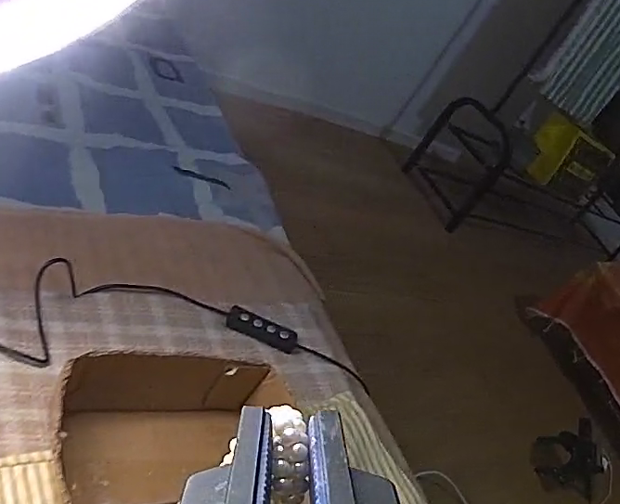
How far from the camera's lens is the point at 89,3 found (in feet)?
0.786

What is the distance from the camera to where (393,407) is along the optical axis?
111.6 centimetres

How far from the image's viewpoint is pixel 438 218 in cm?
193.3

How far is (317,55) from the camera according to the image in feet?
6.168

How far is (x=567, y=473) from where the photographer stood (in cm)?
115.3

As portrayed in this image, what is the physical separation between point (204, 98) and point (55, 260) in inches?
21.09

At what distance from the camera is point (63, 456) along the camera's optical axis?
341 millimetres

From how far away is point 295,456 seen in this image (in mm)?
113

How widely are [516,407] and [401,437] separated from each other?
442mm

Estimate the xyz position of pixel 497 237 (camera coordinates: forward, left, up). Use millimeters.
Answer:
(2115, -716, 61)

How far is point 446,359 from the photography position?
1.343m

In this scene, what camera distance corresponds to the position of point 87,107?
72.9cm

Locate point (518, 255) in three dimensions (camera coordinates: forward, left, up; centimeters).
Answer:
(209.6, -79.8, -0.8)

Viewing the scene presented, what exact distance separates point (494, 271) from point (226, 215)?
137.4 centimetres

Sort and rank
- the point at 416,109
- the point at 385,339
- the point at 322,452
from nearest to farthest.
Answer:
the point at 322,452 → the point at 385,339 → the point at 416,109

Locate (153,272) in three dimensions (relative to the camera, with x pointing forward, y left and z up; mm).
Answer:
(537, 150, -19)

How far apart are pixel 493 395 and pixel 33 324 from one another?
1.166m

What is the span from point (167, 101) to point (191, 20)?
88.1cm

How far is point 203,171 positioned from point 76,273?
1.007ft

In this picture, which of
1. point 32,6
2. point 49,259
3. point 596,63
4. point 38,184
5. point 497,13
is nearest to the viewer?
point 32,6

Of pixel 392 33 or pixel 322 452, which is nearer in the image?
pixel 322 452

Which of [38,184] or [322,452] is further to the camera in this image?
[38,184]

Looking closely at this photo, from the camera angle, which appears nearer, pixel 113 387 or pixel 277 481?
pixel 277 481
